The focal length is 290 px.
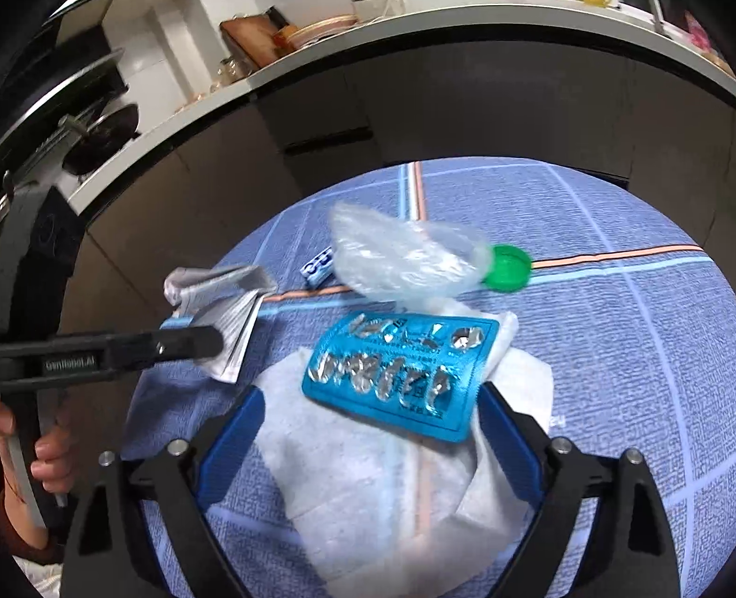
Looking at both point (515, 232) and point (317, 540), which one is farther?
point (515, 232)

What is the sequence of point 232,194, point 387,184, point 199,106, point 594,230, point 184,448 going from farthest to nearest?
point 232,194 → point 199,106 → point 387,184 → point 594,230 → point 184,448

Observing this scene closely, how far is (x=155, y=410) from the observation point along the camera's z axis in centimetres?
18.4

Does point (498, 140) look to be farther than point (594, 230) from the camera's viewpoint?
Yes

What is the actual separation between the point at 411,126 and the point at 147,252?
2.327 ft

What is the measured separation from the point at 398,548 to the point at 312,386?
0.094 m

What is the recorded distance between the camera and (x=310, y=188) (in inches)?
36.76

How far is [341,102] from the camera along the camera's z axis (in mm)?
629

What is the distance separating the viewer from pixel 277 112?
2.368 feet

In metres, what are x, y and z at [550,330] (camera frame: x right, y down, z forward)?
(0.100, 0.017, 0.135)

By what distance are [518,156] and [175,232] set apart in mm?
852

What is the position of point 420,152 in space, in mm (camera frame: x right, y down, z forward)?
(134, -379, 669)

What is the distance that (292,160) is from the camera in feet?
2.822

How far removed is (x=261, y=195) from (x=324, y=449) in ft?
2.822

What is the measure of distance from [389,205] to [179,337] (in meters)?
0.209

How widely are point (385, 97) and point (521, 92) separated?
0.322 meters

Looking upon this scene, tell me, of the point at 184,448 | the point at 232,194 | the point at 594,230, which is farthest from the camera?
the point at 232,194

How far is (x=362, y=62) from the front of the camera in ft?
1.696

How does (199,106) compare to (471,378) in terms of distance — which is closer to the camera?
(471,378)

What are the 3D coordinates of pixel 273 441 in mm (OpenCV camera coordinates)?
(-54, 80, 143)

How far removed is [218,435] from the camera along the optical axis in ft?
0.253

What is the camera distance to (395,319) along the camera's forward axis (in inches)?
5.86

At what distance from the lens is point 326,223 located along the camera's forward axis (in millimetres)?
277
